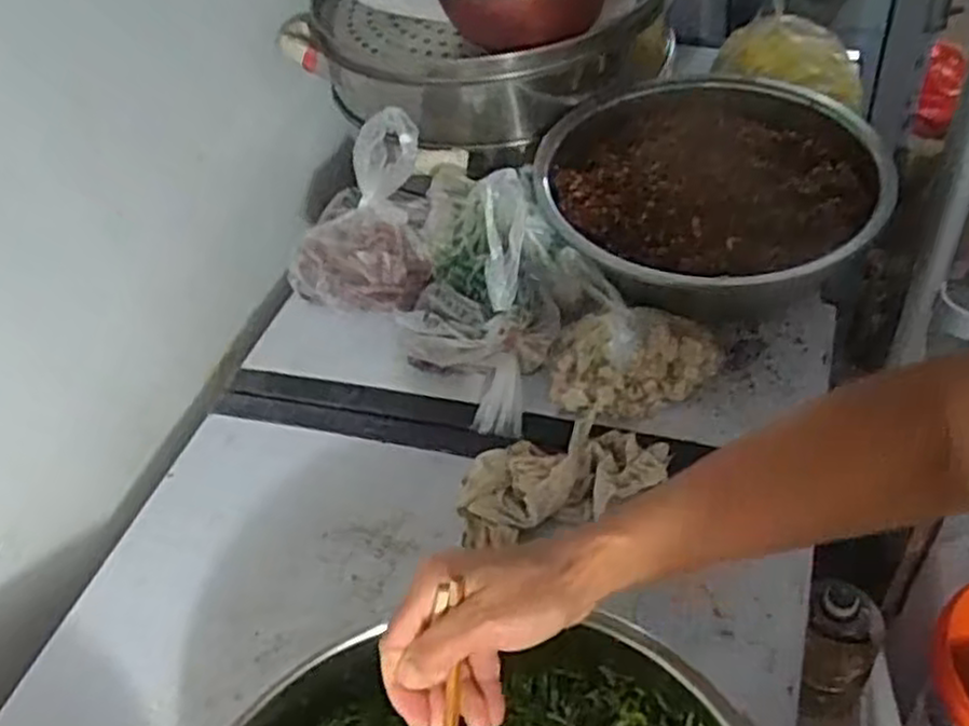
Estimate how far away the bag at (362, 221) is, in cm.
87.7
